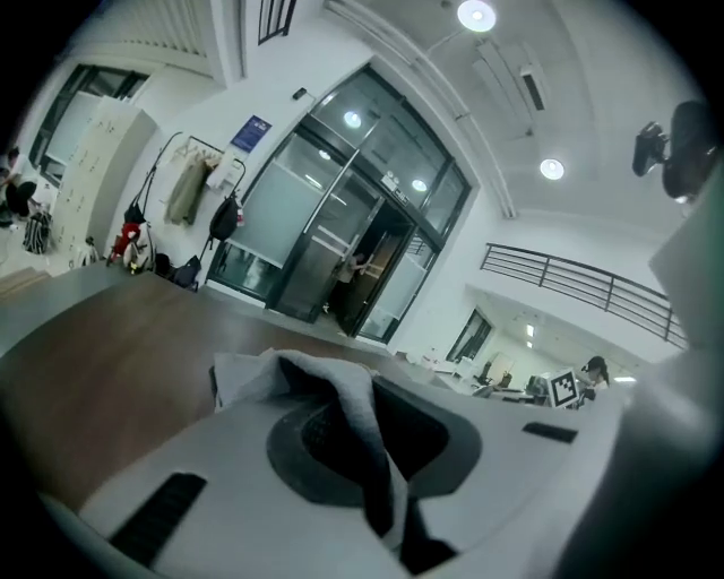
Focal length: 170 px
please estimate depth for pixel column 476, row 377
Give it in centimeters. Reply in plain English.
In camera coordinates, pixel column 476, row 377 has a depth of 527.0 centimeters.
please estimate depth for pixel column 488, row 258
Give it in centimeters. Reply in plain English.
In camera coordinates, pixel column 488, row 258 has a depth of 378.3 centimeters.
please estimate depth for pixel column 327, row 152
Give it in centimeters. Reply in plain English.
In camera coordinates, pixel column 327, row 152 has a depth of 202.3 centimeters.
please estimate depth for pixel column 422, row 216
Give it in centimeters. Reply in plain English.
In camera coordinates, pixel column 422, row 216 has a depth of 297.5 centimeters.
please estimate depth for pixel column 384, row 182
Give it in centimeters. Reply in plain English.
In camera coordinates, pixel column 384, row 182 has a depth of 241.5 centimeters.
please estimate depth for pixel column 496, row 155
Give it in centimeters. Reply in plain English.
In camera coordinates, pixel column 496, row 155 has a depth of 248.4 centimeters.
